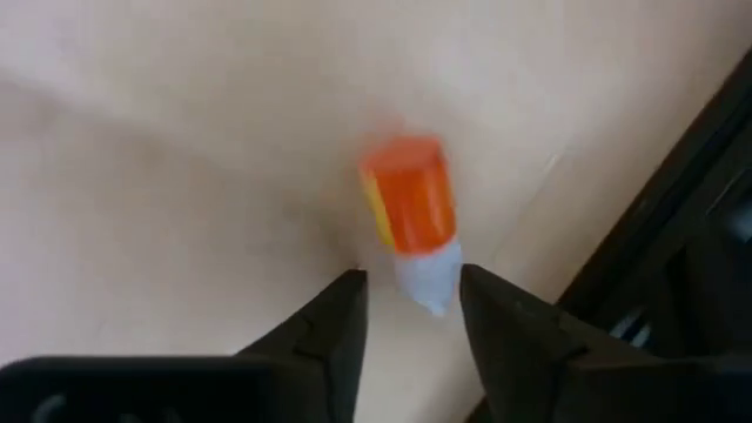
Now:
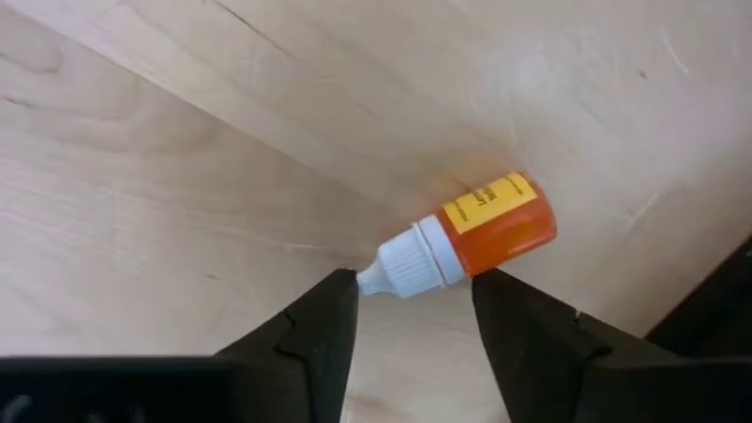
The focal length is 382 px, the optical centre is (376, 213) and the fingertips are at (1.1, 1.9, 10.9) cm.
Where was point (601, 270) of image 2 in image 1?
[517, 234]
